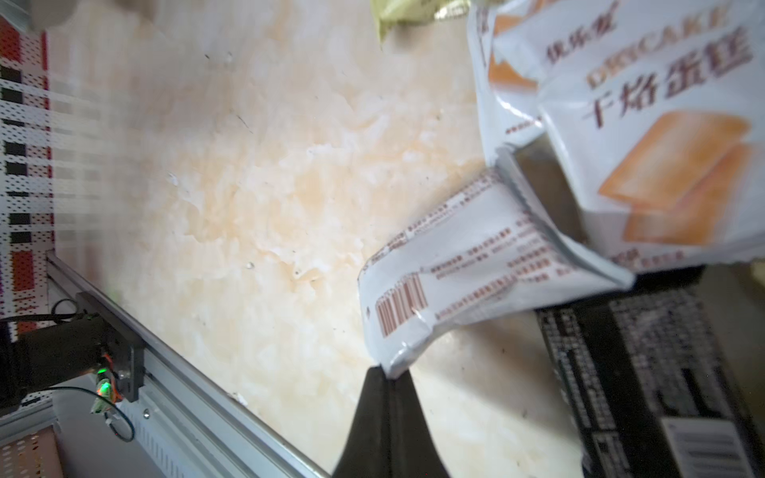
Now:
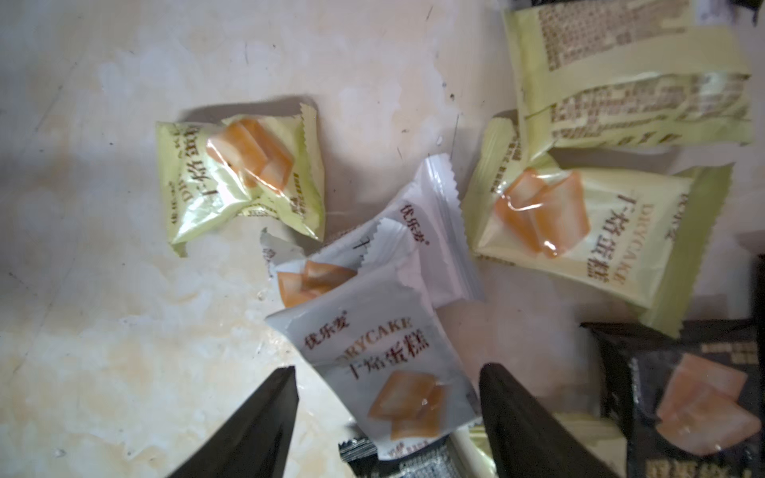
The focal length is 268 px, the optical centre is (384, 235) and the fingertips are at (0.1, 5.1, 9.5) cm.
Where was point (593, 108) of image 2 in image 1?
out of view
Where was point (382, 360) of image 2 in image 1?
[656, 86]
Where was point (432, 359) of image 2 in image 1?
[749, 89]
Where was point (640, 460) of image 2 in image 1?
out of view
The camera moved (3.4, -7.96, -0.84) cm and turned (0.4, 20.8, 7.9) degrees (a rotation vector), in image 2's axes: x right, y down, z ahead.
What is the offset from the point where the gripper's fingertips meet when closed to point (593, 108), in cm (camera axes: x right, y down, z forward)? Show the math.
In image 1: out of view, so can't triangulate
Estimated depth: about 8.1 cm
Right of the camera: about 6.3 cm
Down from the camera: about -3.6 cm
From the fingertips = (right, down, depth) - fingertips = (6.3, -3.6, 8.1) - (0.1, 5.1, 9.5) = (6.2, -8.7, -1.4) cm
If I closed now, would that point be between the fingertips? no
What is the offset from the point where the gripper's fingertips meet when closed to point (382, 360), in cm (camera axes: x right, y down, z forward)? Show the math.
In image 1: (656, 86)
Lens distortion: small
Corrected for the turn = (656, 86) rotated by (-0.4, -20.8, -7.9) degrees = (490, 98)
Shift in y = 98 - 360 = -262 px
Pixels from centre = 98 - 235 = -137 px
Depth = (focal length * move down - pixels from centre * move ahead) / shift = (268 * (-7.96) - (-137) * (-0.84)) / (-262) = (-2133.28 - 115.08) / (-262) = -2248.36 / (-262) = 8.6 cm
Right of the camera: about 0.0 cm
Down from the camera: about 3.7 cm
From the fingertips = (right, down, depth) - fingertips = (0.0, 3.7, 8.6) - (0.1, 5.1, 9.5) = (-0.1, -1.4, -0.9) cm
If I closed now, would that point be between the fingertips? maybe
